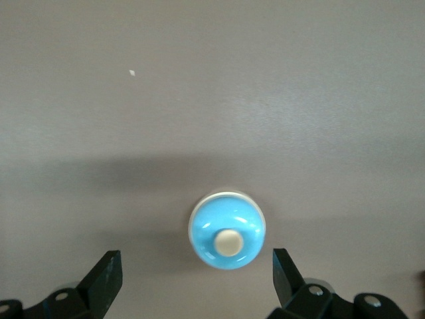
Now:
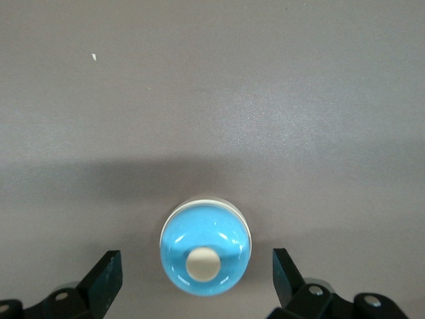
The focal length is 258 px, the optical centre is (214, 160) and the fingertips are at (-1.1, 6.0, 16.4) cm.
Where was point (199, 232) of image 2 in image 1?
[224, 218]
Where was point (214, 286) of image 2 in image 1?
[236, 260]
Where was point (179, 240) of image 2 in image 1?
[208, 225]
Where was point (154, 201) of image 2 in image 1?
[180, 194]
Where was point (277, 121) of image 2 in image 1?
[286, 127]
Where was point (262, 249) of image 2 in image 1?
[273, 232]
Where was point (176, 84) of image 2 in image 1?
[200, 96]
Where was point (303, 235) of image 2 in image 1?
[307, 221]
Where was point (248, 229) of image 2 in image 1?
[263, 215]
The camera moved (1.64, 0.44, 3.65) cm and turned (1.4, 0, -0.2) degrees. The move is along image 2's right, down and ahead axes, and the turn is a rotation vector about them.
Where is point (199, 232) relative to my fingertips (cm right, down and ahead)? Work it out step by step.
In image 1: (224, 218)
Lens distortion: small
Without the rotation = (224, 218) rotated by (-1.4, 0, 0.2) degrees = (224, 225)
Disparity in x = 224 − 199 = 25 px
Pixels from centre = 224 − 214 = 10 px
Depth = (focal length × move right − pixels from centre × move ahead) ÷ disparity = (258 × 1.64 − 10 × 3.65) ÷ 25 = (423.12 − 36.5) ÷ 25 = 386.62 ÷ 25 = 15.5 cm
Right of the camera = (x − centre x) × depth ÷ focal length = (199 − 214) × 15.5 ÷ 258 = -0.9 cm
Down from the camera = (y − centre y) × depth ÷ focal length = (232 − 160) × 15.5 ÷ 258 = 4.3 cm
From the fingertips = (right, down, depth) − fingertips = (-0.9, 4.3, 15.5) − (-1.1, 6.0, 16.4) = (0.2, -1.7, -0.9) cm
Between the fingers? maybe
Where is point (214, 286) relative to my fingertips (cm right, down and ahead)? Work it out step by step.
In image 1: (236, 260)
Lens distortion: small
Without the rotation = (236, 260) rotated by (-1.4, 0, 0.2) degrees = (236, 267)
Disparity in x = 236 − 214 = 22 px
Pixels from centre = 236 − 214 = 22 px
Depth = (focal length × move right − pixels from centre × move ahead) ÷ disparity = (258 × 1.64 − 22 × 3.65) ÷ 22 = (423.12 − 80.3) ÷ 22 = 342.82 ÷ 22 = 15.6 cm
Right of the camera = (x − centre x) × depth ÷ focal length = (214 − 214) × 15.6 ÷ 258 = 0.0 cm
Down from the camera = (y − centre y) × depth ÷ focal length = (286 − 160) × 15.6 ÷ 258 = 7.6 cm
From the fingertips = (right, down, depth) − fingertips = (0.0, 7.6, 15.6) − (-1.1, 6.0, 16.4) = (1.1, 1.6, -0.8) cm
Between the fingers? maybe
